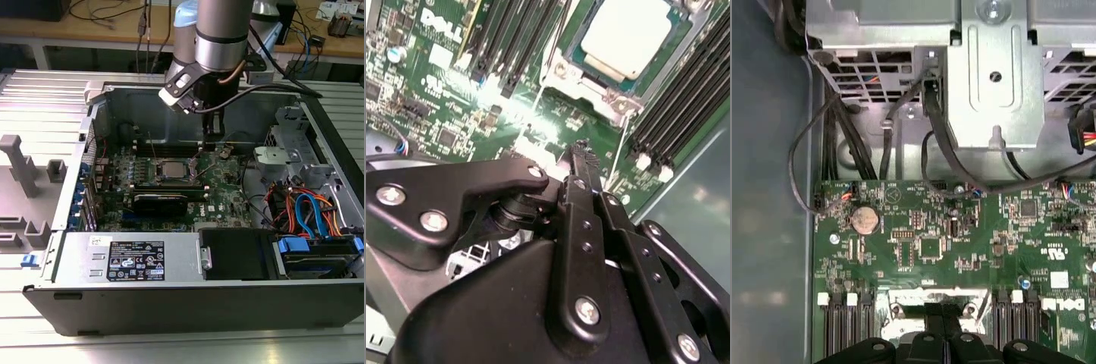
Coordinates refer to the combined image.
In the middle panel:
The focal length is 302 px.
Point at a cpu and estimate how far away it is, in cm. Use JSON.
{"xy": [624, 34], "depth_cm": 17.5}
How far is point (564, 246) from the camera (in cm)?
8.3
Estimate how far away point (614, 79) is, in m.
0.191
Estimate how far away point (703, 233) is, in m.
0.181
